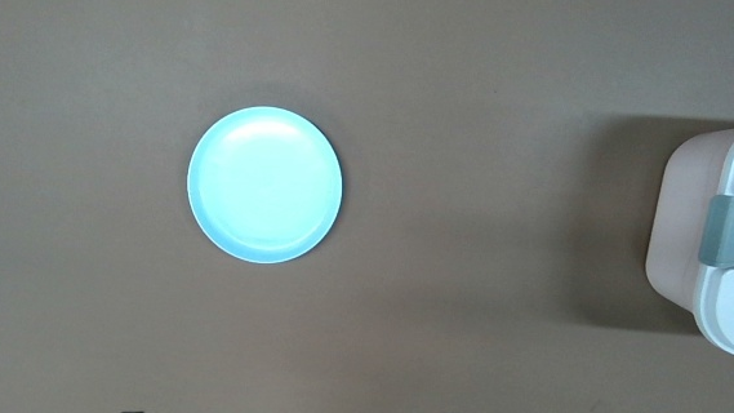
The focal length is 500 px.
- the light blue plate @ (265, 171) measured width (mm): 184
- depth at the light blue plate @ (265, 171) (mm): 600
